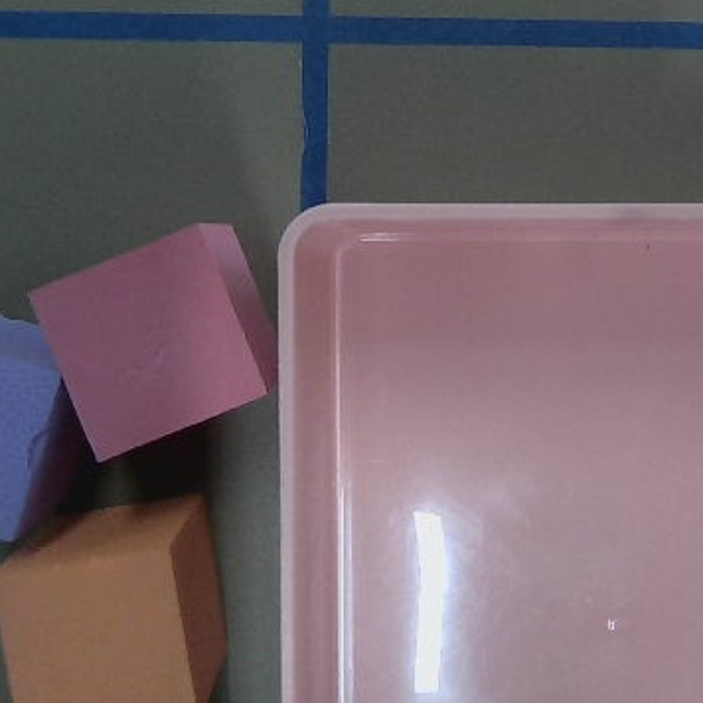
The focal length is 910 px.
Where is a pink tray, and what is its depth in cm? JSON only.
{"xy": [632, 468], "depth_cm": 35.1}
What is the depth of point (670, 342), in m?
0.35
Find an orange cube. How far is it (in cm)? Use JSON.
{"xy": [107, 603], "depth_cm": 29.2}
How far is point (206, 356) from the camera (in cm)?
28.9
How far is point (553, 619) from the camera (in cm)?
35.3
